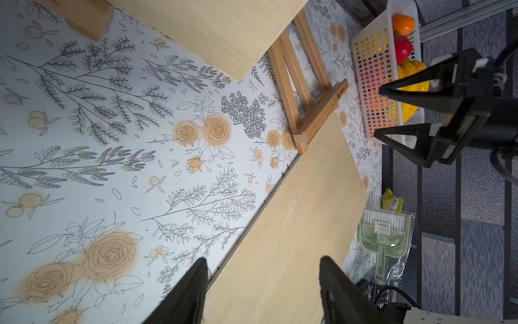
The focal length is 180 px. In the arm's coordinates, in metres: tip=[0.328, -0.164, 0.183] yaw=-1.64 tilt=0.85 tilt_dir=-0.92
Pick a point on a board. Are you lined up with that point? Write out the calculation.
Board: at (263, 287)
Spot straight below the gripper: (174, 211)
Offset right in the image: about 0.143 m
Offset up in the image: about -0.138 m
Image right, in the arm's axes = (cos(yaw), sin(yaw)) = (cos(-1.64), sin(-1.64)) = (-0.069, -0.998)
Image up, in the arm's axes = (-sin(yaw), cos(yaw)) = (0.998, -0.069)
Move = offset right * image right + offset up * image up = 0.143 * (-0.069, -0.998) + (-0.138) * (0.998, -0.069) = (-0.148, -0.133) m
New position = tip + move = (0.328, -0.164) + (-0.148, -0.133) = (0.180, -0.297) m
Distance to move = sqrt((-0.148)^2 + (-0.133)^2) = 0.199 m
Lined up (within 0.02 m)? 0.199 >= 0.02, so no
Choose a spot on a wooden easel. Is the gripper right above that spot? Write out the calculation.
Wooden easel: at (304, 127)
Spot straight below the gripper: (174, 211)
Offset right in the image: about 0.206 m
Offset up in the image: about 0.118 m
Image right, in the arm's axes = (cos(yaw), sin(yaw)) = (cos(-1.64), sin(-1.64)) = (-0.069, -0.998)
Image up, in the arm's axes = (-sin(yaw), cos(yaw)) = (0.998, -0.069)
Move = offset right * image right + offset up * image up = 0.206 * (-0.069, -0.998) + 0.118 * (0.998, -0.069) = (0.104, -0.214) m
New position = tip + move = (0.328, -0.164) + (0.104, -0.214) = (0.432, -0.378) m
Distance to move = sqrt(0.104^2 + (-0.214)^2) = 0.238 m
Lined up (within 0.02 m)? 0.238 >= 0.02, so no
